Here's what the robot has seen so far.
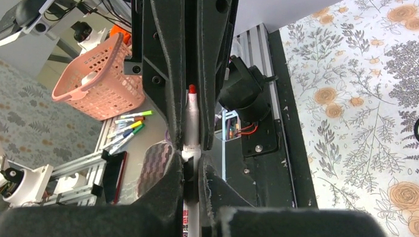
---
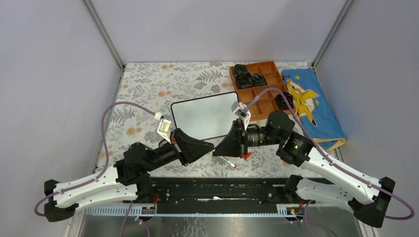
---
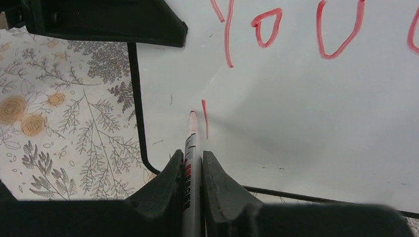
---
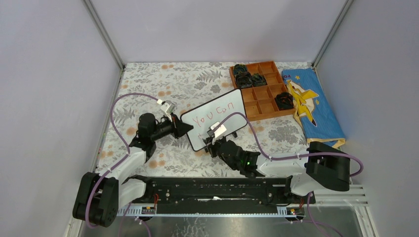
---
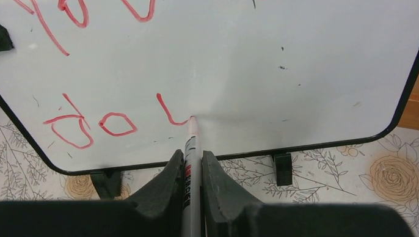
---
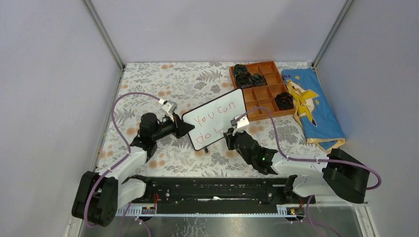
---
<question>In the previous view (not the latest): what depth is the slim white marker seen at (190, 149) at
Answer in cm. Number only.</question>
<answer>15.4</answer>
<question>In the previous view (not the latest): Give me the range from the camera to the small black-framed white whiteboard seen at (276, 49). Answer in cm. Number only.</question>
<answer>17.7</answer>
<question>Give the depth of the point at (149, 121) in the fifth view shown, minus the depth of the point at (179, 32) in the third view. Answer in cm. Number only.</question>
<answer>4.6</answer>
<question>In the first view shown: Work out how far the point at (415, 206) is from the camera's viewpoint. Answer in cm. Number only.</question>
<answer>35.1</answer>
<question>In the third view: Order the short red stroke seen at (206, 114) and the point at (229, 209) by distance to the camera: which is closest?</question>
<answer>point at (229, 209)</answer>
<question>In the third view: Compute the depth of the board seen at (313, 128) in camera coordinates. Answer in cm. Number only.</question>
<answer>19.6</answer>
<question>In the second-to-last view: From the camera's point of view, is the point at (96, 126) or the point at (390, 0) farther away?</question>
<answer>point at (96, 126)</answer>
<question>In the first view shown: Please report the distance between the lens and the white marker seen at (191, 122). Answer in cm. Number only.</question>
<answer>13.1</answer>
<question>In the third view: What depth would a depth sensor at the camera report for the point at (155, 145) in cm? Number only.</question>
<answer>22.3</answer>
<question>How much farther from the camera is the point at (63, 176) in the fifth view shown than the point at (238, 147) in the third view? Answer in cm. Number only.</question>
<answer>4.9</answer>
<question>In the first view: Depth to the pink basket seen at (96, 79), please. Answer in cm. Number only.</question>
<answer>68.7</answer>
